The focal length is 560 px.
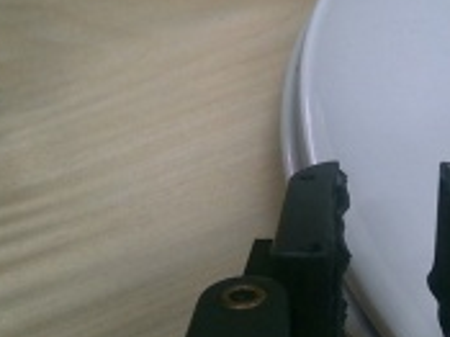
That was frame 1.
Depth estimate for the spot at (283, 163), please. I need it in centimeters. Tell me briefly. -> 15.0 cm from the camera.
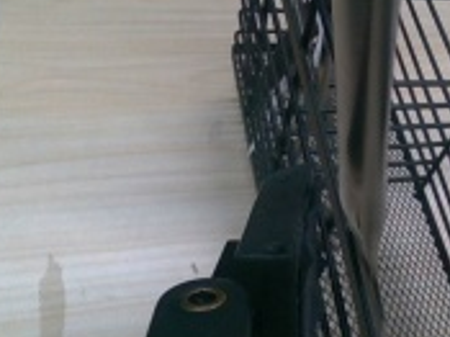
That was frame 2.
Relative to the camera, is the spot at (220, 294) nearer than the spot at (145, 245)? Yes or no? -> Yes.
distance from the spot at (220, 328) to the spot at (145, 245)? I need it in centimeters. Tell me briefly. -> Close to 21.1 cm.
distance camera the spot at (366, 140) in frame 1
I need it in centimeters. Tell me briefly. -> The camera is 16.0 cm from the spot at (366, 140) in frame 1.
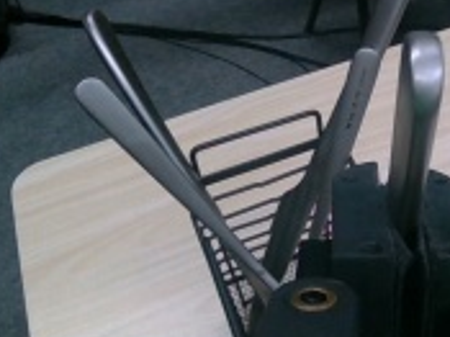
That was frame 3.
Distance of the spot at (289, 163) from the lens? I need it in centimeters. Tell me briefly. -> That's 44.3 cm.
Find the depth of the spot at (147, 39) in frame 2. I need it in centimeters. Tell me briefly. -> Roughly 34.9 cm from the viewpoint.
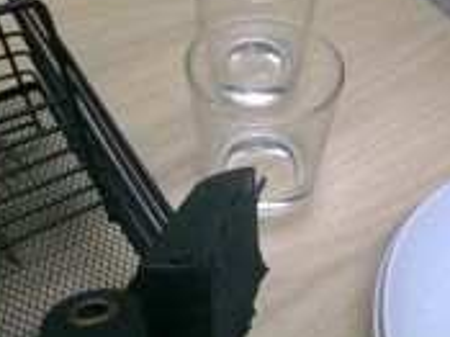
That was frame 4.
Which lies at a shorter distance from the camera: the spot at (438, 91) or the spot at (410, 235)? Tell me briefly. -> It looks like the spot at (410, 235) is nearer.
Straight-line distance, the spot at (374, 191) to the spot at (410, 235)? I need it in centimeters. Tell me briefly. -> Around 5.0 cm, point to point.
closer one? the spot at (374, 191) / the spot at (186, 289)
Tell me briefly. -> The spot at (186, 289), by the look of it.
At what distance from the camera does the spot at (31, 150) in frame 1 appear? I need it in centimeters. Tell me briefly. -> Roughly 16.0 cm from the viewpoint.
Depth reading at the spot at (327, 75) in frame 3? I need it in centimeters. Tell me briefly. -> The camera is 49.9 cm from the spot at (327, 75) in frame 3.
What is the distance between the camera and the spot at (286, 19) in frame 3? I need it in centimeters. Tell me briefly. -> Somewhere near 159.8 cm.
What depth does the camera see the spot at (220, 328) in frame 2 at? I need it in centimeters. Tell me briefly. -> The camera is 6.6 cm from the spot at (220, 328) in frame 2.
